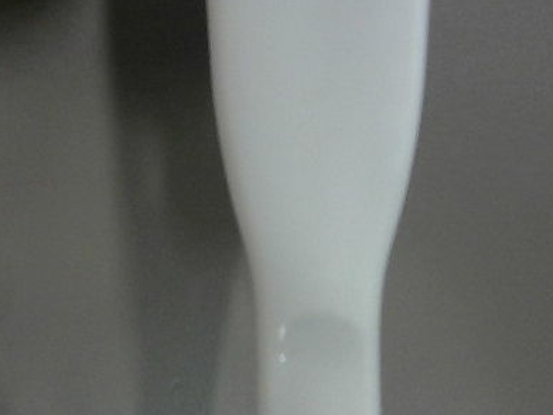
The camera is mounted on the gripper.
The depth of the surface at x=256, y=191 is 4.5 in.
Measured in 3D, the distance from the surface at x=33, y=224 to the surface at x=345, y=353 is 4.9 in.
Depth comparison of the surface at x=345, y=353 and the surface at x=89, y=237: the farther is the surface at x=89, y=237.
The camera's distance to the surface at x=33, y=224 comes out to 7.9 in.
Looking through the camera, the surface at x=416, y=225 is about 8.4 in away.
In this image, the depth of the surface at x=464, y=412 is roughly 9.2 in.
